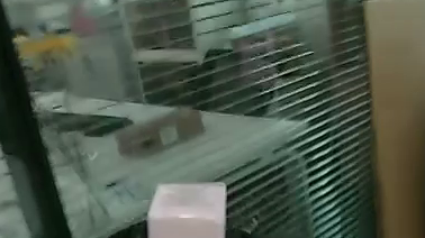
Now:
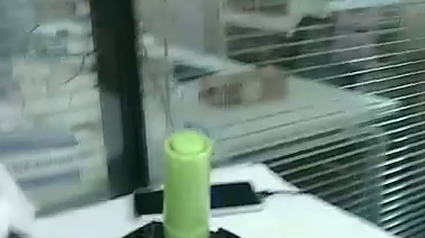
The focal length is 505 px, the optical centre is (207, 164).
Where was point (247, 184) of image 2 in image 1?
hidden
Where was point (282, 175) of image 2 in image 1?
hidden
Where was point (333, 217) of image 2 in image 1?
out of view
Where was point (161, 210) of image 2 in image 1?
out of view
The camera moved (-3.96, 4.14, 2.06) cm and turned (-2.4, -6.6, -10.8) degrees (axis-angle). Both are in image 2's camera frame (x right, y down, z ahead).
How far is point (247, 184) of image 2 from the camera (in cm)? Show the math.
Match in image 1: hidden, so can't triangulate
Depth: about 72.0 cm
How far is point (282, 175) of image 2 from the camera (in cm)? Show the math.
Match in image 1: hidden, so can't triangulate
Depth: about 90.8 cm
